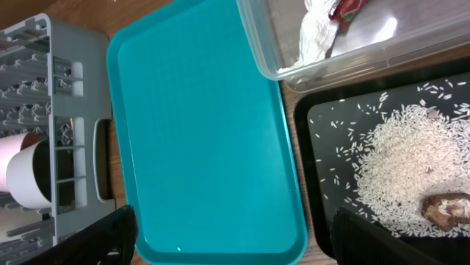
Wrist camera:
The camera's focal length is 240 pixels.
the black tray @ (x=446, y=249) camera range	0.246 m
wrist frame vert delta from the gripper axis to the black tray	0.142 m down
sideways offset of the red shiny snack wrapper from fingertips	0.121 m right
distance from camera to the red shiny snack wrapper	0.257 m
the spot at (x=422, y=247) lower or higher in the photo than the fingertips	Lower
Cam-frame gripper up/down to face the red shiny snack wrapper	Up
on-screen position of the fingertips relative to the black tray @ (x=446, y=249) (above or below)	Above
